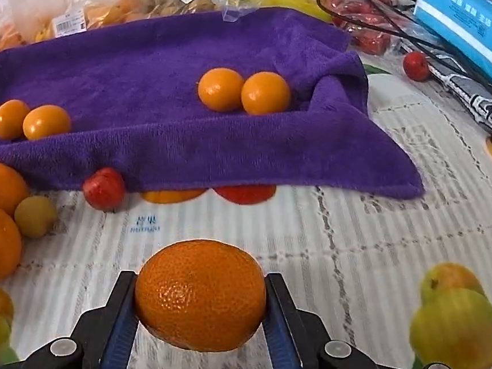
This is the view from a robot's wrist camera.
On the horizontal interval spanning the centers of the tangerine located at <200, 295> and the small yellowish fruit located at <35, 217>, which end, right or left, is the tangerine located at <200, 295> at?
right
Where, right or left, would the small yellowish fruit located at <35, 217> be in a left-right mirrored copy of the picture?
right
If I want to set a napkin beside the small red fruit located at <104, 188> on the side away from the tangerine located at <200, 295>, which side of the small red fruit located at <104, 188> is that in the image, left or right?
left
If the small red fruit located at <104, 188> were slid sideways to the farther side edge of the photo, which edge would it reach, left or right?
right
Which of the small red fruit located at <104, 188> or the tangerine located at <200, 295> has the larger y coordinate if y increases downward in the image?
the tangerine
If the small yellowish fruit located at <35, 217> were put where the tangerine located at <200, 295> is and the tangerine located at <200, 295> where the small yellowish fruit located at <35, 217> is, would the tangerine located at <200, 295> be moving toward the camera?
no
